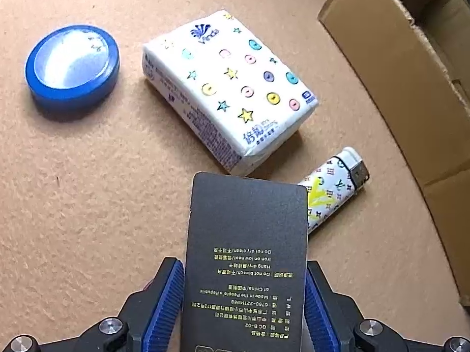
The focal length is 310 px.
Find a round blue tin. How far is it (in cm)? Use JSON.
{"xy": [71, 72], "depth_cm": 12.3}
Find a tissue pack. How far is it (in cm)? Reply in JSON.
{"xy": [228, 91], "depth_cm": 12.7}
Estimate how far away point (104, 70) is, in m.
0.13
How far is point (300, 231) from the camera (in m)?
0.12
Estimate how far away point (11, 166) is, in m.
0.11
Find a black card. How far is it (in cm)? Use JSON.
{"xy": [247, 243], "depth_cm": 11.6}
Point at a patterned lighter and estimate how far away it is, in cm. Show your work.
Pixel: (332, 188)
Opposite edges: (314, 170), (343, 205)
Apparent span = √((343 - 314)² + (205 - 170)²) = 45 px
Actual span ≈ 2.3 cm
Depth = focal length · actual span / apparent span = 310 · 2.3 / 45 = 15.8 cm
